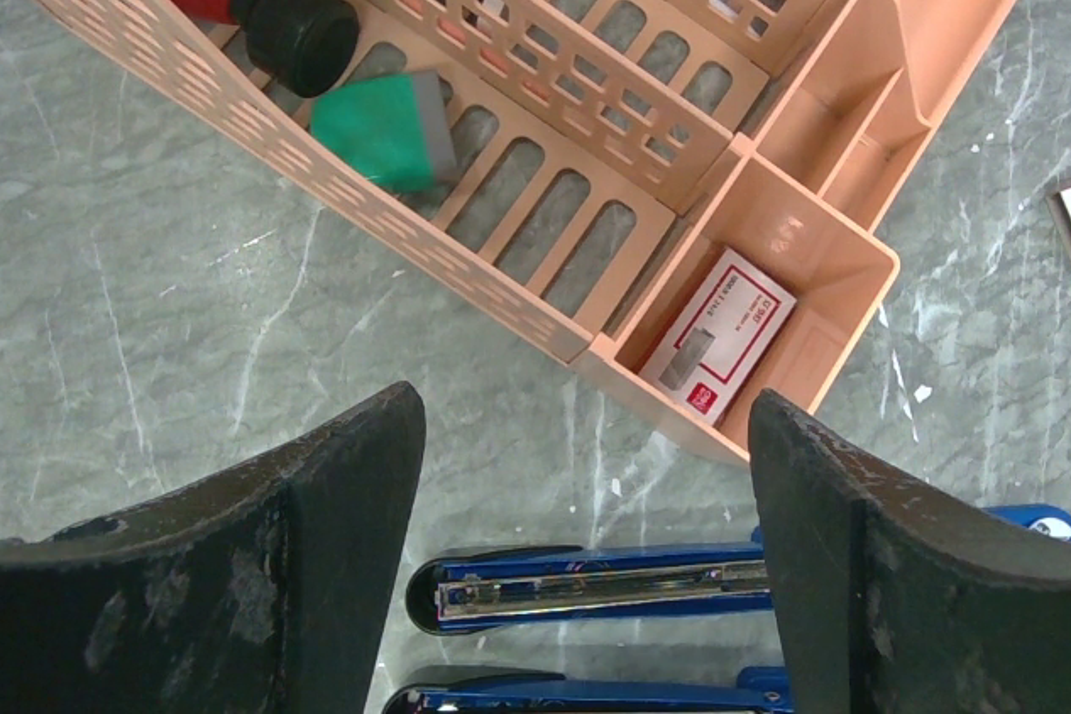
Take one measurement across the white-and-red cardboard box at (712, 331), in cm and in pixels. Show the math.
Physical size: about 3.6 cm
Opposite edges: (682, 311), (755, 361)
Size in pixels = sqrt((755 - 682)^2 + (361 - 311)^2) = 88 px
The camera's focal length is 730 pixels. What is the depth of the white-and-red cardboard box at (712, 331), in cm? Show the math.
Distance = focal length * physical size / size in pixels = 730 * 3.6 / 88 = 29.9 cm
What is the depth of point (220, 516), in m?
0.078
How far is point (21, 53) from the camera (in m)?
0.291
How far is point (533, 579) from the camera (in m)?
0.268
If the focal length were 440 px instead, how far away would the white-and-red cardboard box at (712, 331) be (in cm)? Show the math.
Distance = focal length * physical size / size in pixels = 440 * 3.6 / 88 = 18.0 cm
